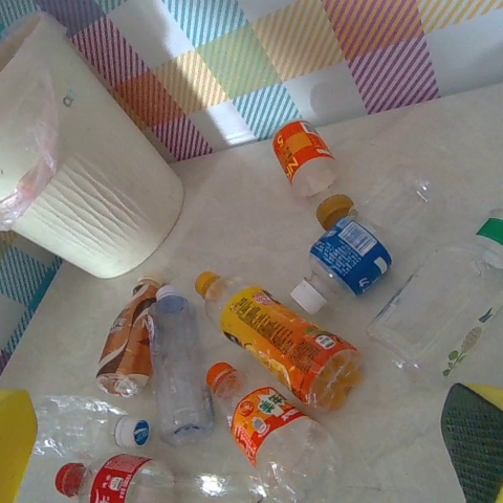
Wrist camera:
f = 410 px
To be level with the yellow-orange bottle seen at [310, 358], the gripper must still advance 18 cm.
Lining my fingers up with the yellow-orange bottle seen at [310, 358] takes a sideways move of 6 cm to the right.
